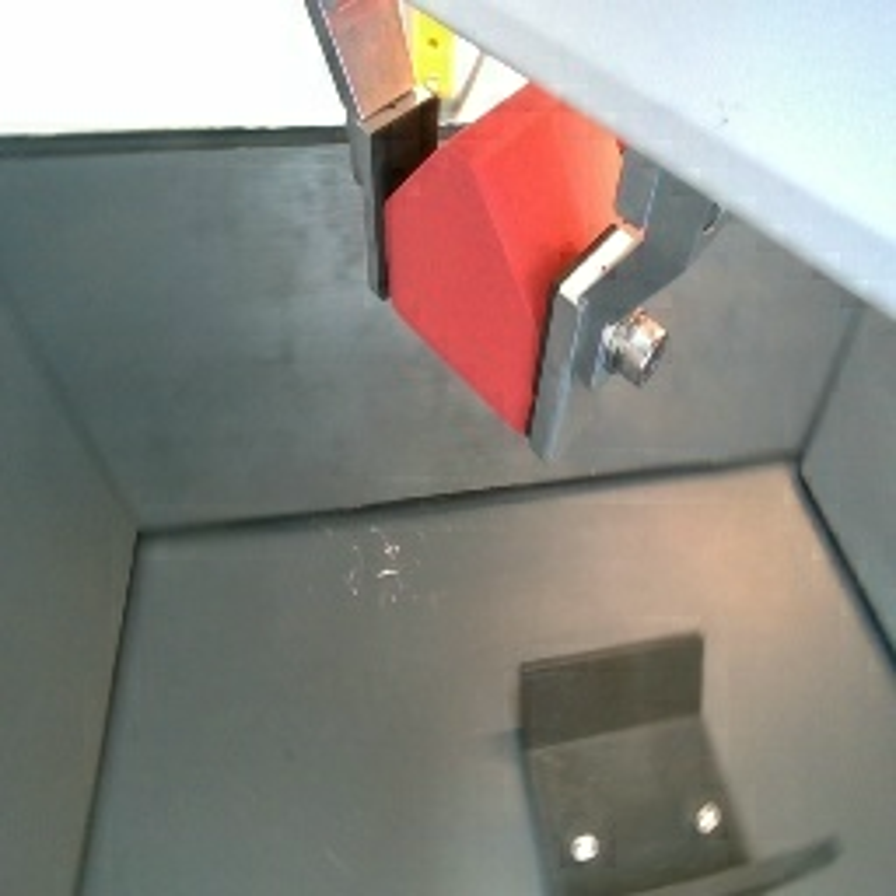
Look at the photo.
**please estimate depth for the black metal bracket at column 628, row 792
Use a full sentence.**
The black metal bracket at column 628, row 792 sits 323 millimeters from the camera.

